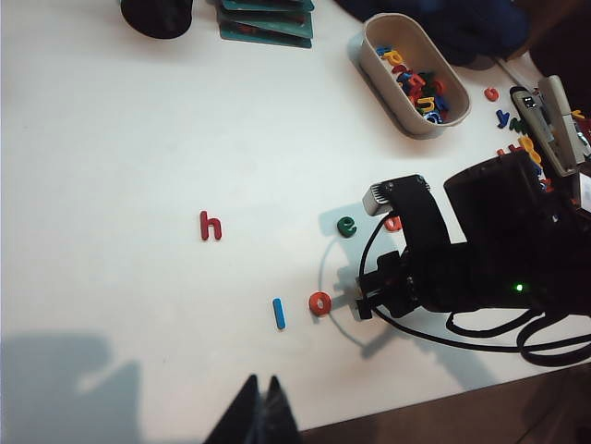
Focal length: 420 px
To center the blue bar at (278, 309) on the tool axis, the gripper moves 2.0 centimetres left and 21.4 centimetres down.
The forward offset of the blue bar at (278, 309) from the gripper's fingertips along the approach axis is 27.7 centimetres.
